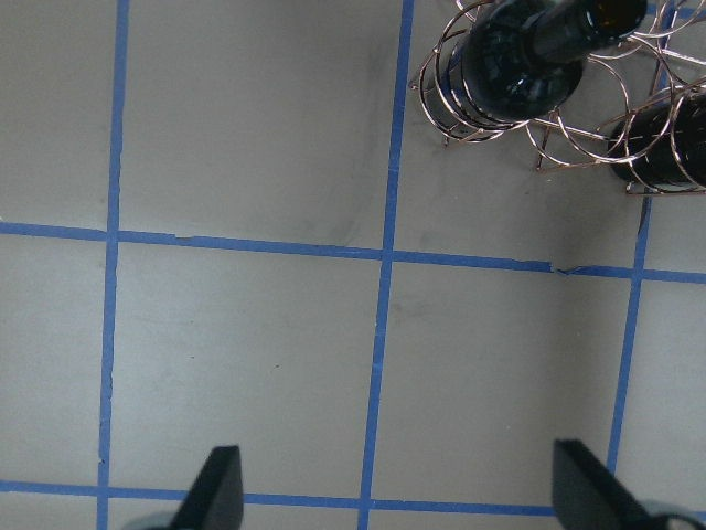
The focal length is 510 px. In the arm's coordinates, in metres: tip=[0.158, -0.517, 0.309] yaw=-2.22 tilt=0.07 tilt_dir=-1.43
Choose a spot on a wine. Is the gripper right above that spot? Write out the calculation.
Wine: at (658, 170)
Spot straight below the gripper: (353, 314)
Gap right in the picture: about 0.234 m
Gap up in the picture: about 0.116 m
Picture right, in the arm's axes = (cos(yaw), sin(yaw)) = (cos(-2.22), sin(-2.22)) = (-0.605, -0.797)
Picture up, in the arm's axes = (-sin(yaw), cos(yaw)) = (0.797, -0.605)
Move = gap right * picture right + gap up * picture up = 0.234 * (-0.605, -0.797) + 0.116 * (0.797, -0.605) = (-0.049, -0.257) m
New position = tip + move = (0.158, -0.517) + (-0.049, -0.257) = (0.109, -0.774) m
Length of the move = sqrt((-0.049)^2 + (-0.257)^2) = 0.262 m
Lined up (within 0.02 m)? 0.262 >= 0.02, so no
